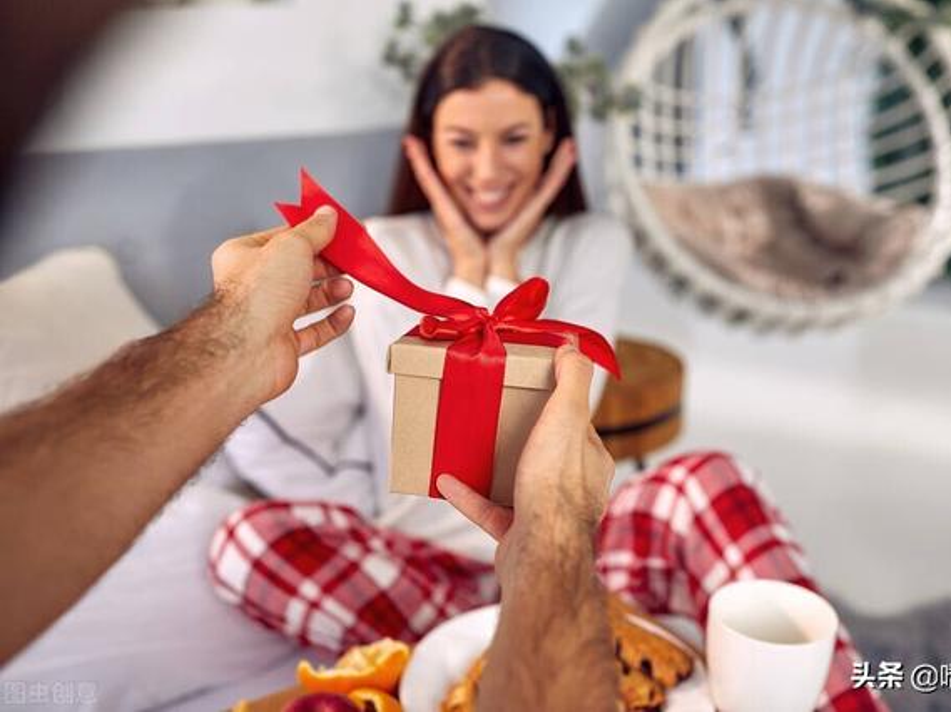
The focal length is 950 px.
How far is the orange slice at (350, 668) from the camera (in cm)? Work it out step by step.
Endpoints: (299, 664), (406, 666)
True size ~ 9.4 cm
Apparent size = sqrt((406 - 299)**2 + (666 - 664)**2) = 107 px
Distance = focal length * true size / apparent size = 950 * 9.4 / 107 = 83.5 cm
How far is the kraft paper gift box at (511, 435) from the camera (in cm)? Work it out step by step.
Endpoints: (507, 344), (507, 506)
True size ~ 10.7 cm
Apparent size = 506 - 344 = 162 px
Distance = focal length * true size / apparent size = 950 * 10.7 / 162 = 62.7 cm
